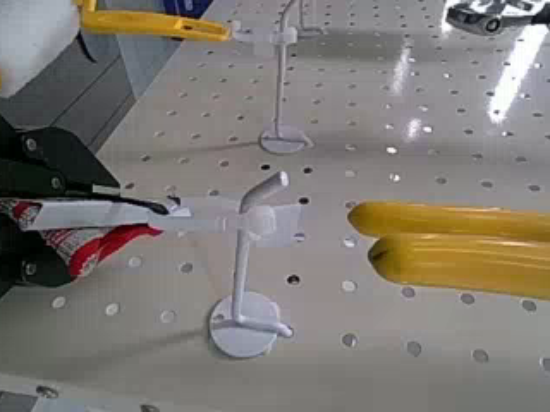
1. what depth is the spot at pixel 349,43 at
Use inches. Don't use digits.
fifteen inches
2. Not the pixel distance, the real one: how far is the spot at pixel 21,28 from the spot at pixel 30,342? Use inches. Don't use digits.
seven inches
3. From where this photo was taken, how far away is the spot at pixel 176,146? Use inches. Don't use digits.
eleven inches
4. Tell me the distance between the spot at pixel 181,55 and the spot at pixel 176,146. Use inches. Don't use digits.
six inches
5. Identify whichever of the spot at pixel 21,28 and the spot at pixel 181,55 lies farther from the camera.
the spot at pixel 181,55
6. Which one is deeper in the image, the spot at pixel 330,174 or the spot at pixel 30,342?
the spot at pixel 330,174
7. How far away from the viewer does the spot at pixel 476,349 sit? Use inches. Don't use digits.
seven inches
